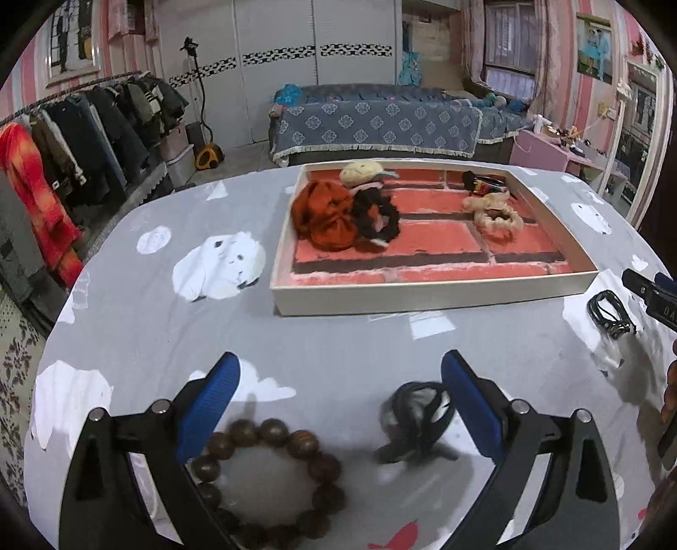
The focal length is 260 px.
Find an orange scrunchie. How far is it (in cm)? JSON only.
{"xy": [320, 210], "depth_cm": 23.6}
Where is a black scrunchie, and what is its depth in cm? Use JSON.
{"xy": [365, 199], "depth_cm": 24.0}
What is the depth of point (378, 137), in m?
1.349
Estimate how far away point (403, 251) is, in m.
0.252
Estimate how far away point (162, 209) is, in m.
0.351
